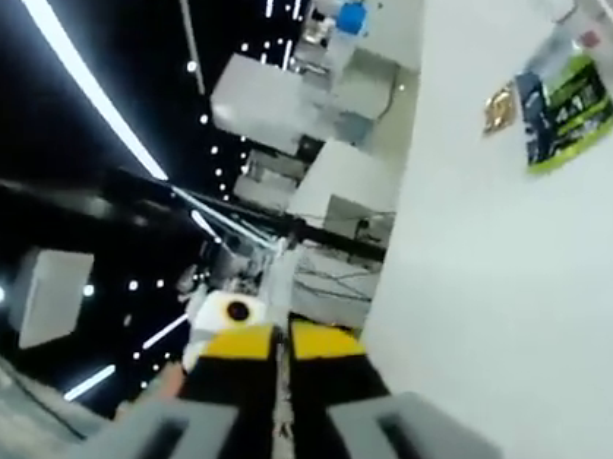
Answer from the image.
Which one is deeper in the image, the spot at pixel (464,47) or the spot at pixel (343,53)? Tell me briefly.

The spot at pixel (343,53) is further.

What depth does the camera see the spot at pixel (324,190) at (feet)? Tell me briefly.

Roughly 6.5 ft from the viewpoint.

Can you tell me whether the spot at pixel (410,123) or the spot at pixel (544,183) is closer to the camera? Tell me briefly.

the spot at pixel (544,183)

Any idea how far the spot at pixel (464,47) is from the spot at pixel (410,123) (feet)? Tell me briefly.

About 7.7 ft apart.

